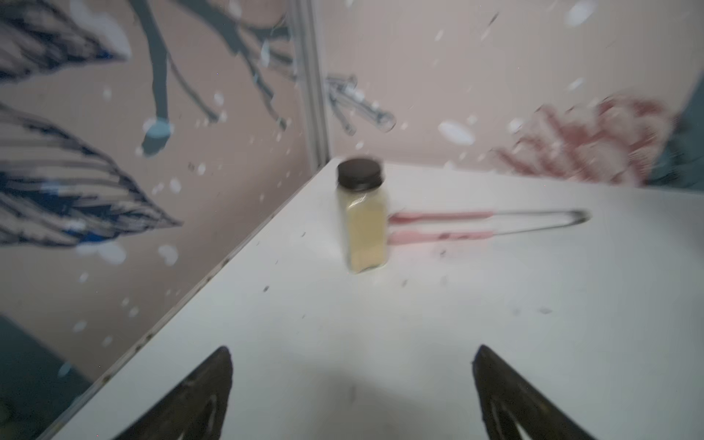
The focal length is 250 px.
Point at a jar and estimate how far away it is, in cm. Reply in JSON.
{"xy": [360, 179], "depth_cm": 21.9}
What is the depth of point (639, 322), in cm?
20.1
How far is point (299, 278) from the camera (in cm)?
26.5
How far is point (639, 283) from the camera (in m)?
0.230
